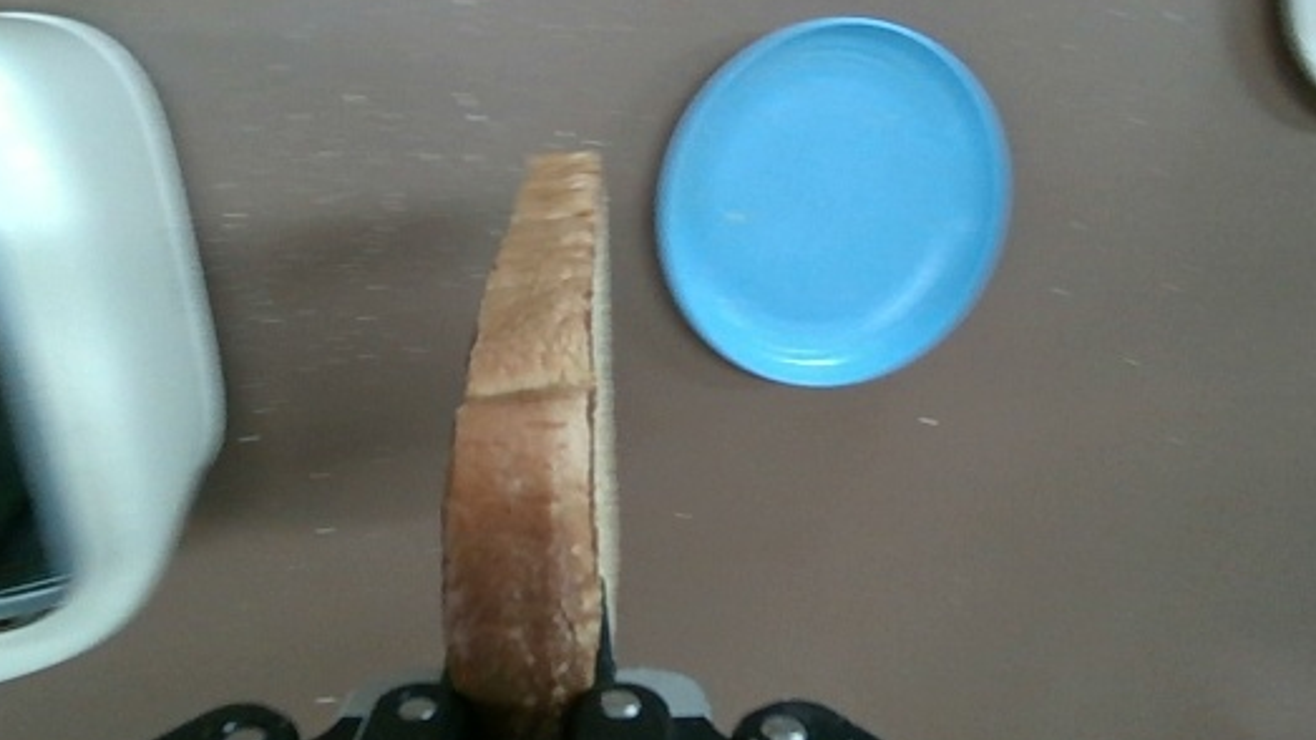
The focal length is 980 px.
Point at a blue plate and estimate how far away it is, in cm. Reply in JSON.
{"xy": [834, 185], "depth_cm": 53.1}
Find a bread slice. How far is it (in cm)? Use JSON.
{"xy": [532, 519], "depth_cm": 11.6}
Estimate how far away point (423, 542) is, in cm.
52.3
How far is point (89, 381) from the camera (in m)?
0.312
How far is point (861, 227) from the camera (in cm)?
54.0
